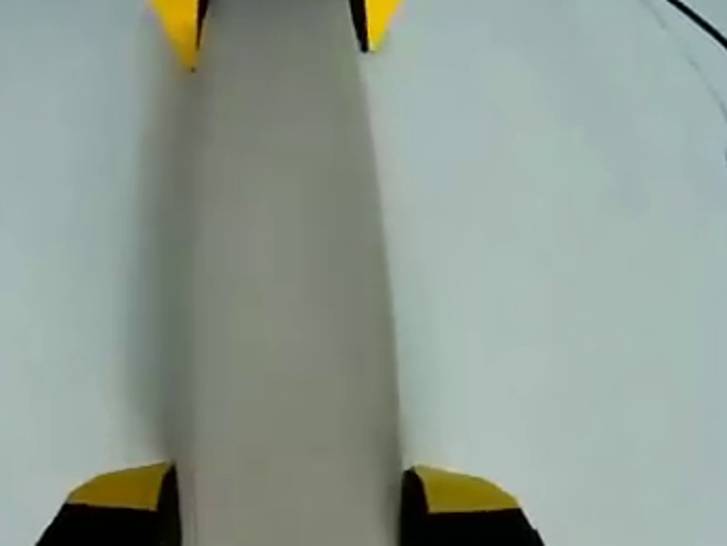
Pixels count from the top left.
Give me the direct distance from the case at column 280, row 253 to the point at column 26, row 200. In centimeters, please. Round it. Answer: Approximately 11 centimetres.
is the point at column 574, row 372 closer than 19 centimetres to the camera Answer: Yes
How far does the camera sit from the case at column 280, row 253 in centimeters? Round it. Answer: About 11 centimetres from the camera.
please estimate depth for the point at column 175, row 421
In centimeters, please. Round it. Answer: Roughly 12 centimetres from the viewpoint.
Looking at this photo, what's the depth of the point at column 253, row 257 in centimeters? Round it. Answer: That's 11 centimetres.
